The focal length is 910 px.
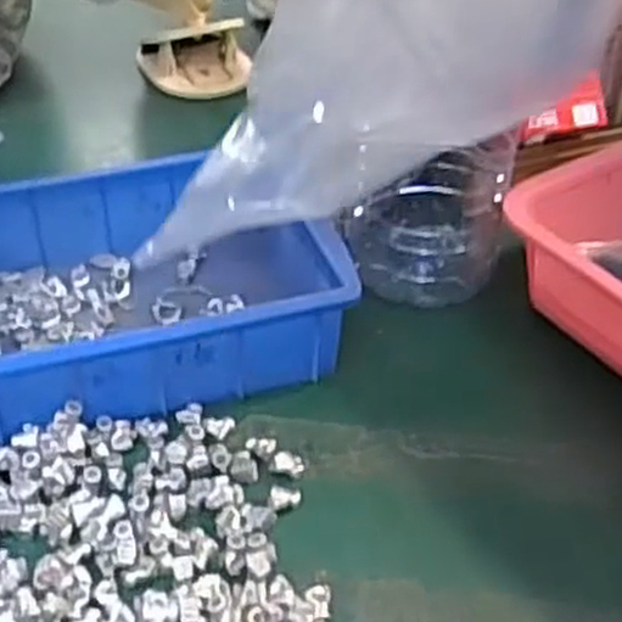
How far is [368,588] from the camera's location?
1.488ft

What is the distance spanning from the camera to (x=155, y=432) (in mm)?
515

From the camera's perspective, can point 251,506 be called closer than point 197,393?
Yes

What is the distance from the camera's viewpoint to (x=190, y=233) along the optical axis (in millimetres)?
517

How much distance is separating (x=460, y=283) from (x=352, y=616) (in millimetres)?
256

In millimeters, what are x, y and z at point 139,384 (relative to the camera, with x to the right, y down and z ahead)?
(-98, 42, 513)

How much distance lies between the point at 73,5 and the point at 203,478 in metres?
0.69

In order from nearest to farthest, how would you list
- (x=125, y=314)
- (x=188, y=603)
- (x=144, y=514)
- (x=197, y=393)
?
(x=188, y=603), (x=144, y=514), (x=197, y=393), (x=125, y=314)

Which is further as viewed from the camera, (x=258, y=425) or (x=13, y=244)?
(x=13, y=244)

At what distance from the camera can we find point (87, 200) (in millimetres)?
616

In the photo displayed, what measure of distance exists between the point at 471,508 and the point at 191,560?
0.16 metres

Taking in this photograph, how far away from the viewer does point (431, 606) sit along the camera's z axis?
452mm

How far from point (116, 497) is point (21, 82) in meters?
0.50

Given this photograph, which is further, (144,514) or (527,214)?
(527,214)

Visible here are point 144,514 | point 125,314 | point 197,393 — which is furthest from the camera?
point 125,314

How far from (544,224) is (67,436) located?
0.31 meters

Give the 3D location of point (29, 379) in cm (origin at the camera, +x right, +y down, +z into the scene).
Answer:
(-15.1, 3.6, 47.9)

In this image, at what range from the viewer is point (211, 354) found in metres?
0.52

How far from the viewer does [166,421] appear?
52.3 centimetres

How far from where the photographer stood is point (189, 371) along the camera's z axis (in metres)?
0.52

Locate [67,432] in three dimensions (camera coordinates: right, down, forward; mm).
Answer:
(-135, 67, 494)

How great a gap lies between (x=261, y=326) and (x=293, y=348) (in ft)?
0.09

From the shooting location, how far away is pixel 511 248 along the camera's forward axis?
0.62 m
